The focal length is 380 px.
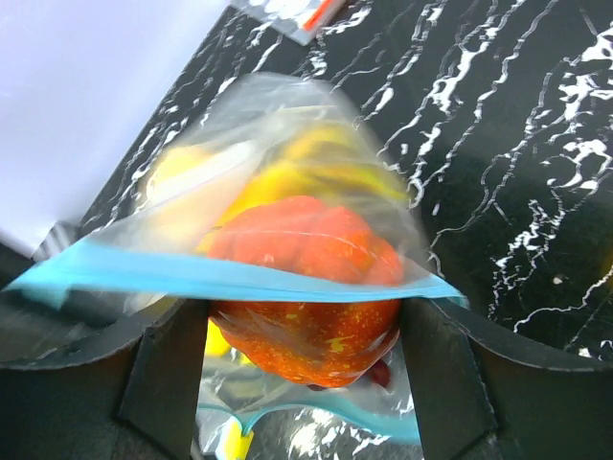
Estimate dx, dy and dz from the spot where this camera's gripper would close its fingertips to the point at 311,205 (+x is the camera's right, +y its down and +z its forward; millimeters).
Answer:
(2, -30, -15)

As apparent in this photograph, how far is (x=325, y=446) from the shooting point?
302 millimetres

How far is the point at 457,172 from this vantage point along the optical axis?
1.039 ft

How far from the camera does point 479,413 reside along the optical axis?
0.077 m

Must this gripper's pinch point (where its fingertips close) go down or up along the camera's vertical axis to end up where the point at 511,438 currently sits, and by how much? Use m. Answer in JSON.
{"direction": "down", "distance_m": 0.018}

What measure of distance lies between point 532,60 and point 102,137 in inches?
22.96

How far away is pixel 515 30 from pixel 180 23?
482 millimetres

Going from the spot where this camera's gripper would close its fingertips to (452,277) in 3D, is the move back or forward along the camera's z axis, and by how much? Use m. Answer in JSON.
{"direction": "forward", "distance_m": 0.144}

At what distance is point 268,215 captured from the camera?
0.129m

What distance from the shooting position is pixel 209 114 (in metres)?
0.505

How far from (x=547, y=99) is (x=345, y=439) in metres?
0.317

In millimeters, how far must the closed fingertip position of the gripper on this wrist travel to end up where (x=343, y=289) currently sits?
37

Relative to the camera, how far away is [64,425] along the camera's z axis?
0.193 ft

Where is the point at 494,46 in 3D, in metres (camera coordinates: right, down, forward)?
(0.166, -0.169, 0.335)

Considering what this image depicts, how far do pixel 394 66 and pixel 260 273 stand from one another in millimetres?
341

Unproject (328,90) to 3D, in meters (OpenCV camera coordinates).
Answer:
(0.020, -0.160, 0.416)

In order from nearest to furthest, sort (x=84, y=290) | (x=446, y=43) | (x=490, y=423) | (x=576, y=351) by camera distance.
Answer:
(x=490, y=423)
(x=84, y=290)
(x=576, y=351)
(x=446, y=43)

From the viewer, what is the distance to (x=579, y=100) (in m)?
0.287

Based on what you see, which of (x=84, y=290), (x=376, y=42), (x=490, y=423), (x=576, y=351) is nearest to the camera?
(x=490, y=423)

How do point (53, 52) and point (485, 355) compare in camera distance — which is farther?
point (53, 52)

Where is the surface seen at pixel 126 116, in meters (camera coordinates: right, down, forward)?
(-0.292, -0.187, 0.593)

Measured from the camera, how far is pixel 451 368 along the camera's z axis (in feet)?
0.301

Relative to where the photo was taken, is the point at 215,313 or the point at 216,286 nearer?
the point at 216,286

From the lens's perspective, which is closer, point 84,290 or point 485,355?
point 485,355

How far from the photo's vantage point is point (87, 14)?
499 millimetres

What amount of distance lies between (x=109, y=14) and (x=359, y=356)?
59.6 centimetres

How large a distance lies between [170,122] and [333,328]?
1.692 feet
